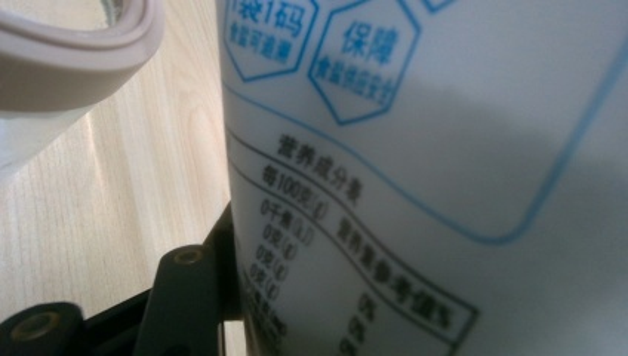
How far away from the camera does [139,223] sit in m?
0.162

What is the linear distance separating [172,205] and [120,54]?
0.128 m

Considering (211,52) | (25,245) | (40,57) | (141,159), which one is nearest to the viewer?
(40,57)

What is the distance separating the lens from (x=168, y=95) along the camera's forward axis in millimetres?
219

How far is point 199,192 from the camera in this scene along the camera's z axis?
207 millimetres

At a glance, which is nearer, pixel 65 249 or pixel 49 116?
pixel 49 116

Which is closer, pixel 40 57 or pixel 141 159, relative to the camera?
pixel 40 57

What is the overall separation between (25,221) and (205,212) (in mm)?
92

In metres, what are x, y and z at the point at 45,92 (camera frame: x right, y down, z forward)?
(-0.053, -0.017, 0.064)

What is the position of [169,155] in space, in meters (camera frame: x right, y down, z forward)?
(-0.089, -0.014, 0.199)

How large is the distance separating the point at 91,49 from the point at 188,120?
0.170m

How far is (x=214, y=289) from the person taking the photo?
0.225ft

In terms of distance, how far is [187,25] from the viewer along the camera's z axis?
27.6 centimetres

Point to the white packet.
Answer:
[445,149]

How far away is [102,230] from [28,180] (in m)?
0.034

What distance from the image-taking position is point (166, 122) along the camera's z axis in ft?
0.681

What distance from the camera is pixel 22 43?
5.3 centimetres

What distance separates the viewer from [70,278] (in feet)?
0.414
